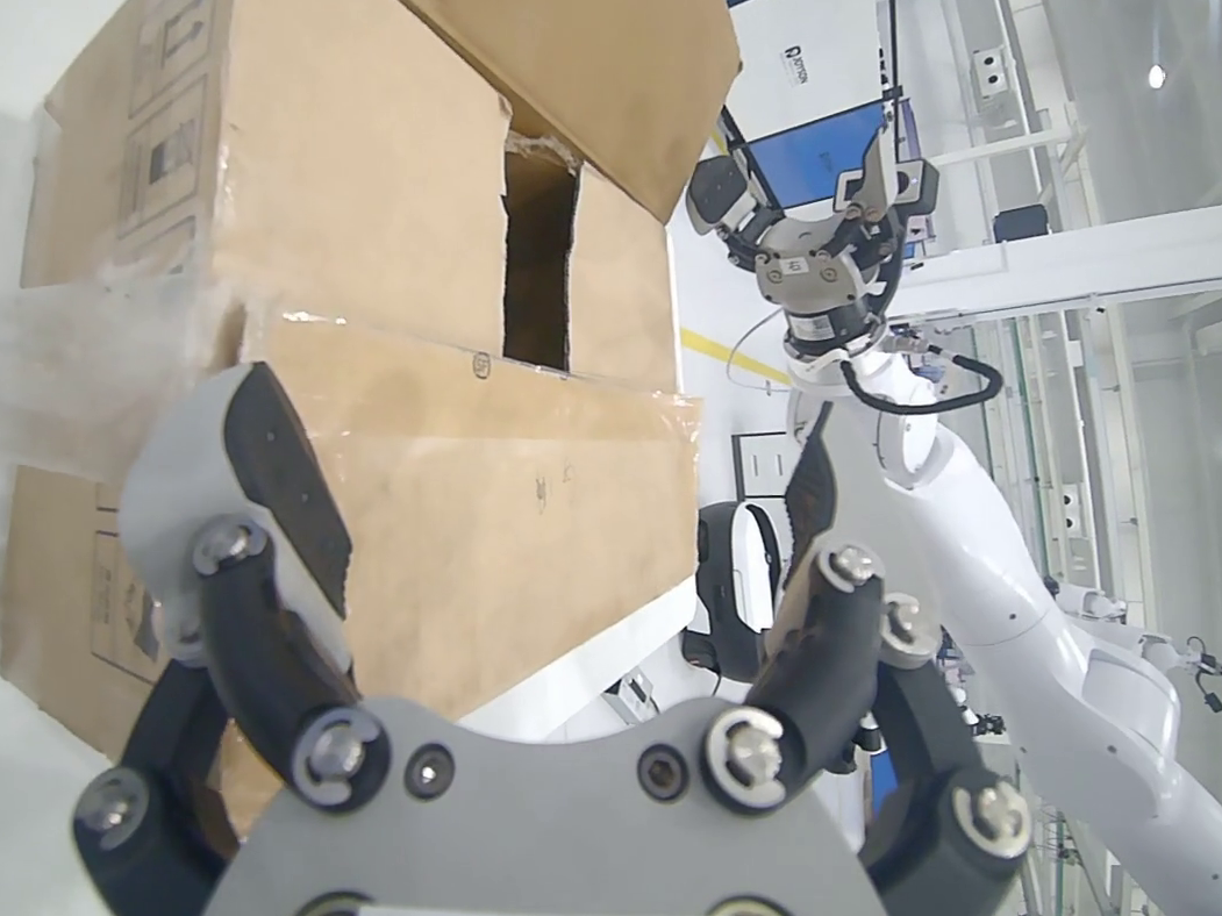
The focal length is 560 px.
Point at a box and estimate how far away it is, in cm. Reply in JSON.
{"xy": [444, 280], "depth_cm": 19.3}
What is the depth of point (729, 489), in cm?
309.9
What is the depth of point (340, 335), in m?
0.149
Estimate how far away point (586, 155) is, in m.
0.290
